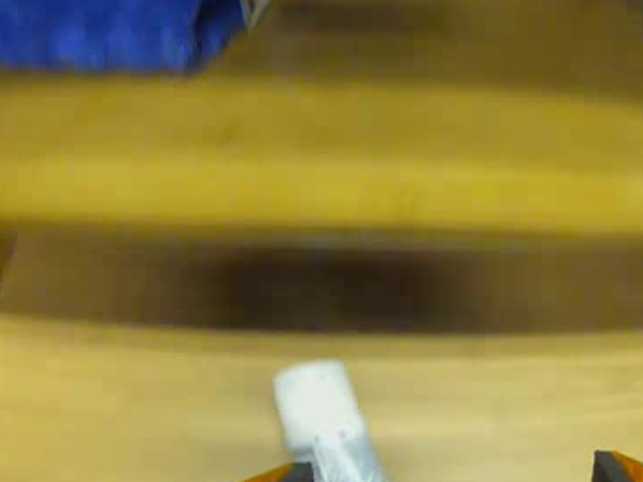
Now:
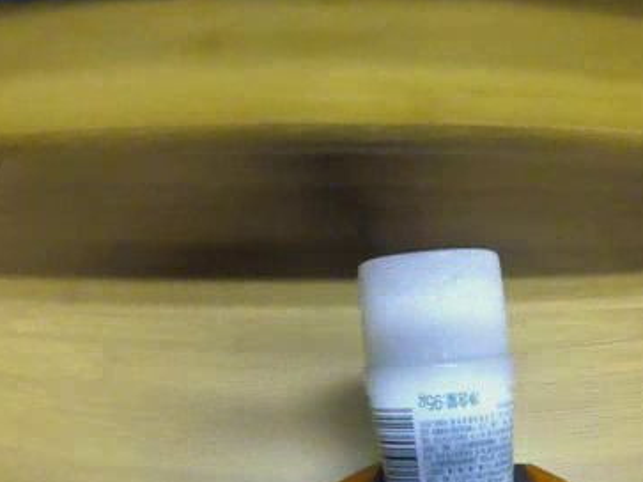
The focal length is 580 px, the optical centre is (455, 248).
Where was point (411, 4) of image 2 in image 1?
[403, 89]
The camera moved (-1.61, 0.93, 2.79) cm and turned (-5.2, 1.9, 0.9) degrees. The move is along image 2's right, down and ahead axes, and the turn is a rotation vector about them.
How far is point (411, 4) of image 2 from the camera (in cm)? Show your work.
Same point in image 1: (403, 89)
Lens distortion: too large to triangulate
Depth ≈ 22.0 cm
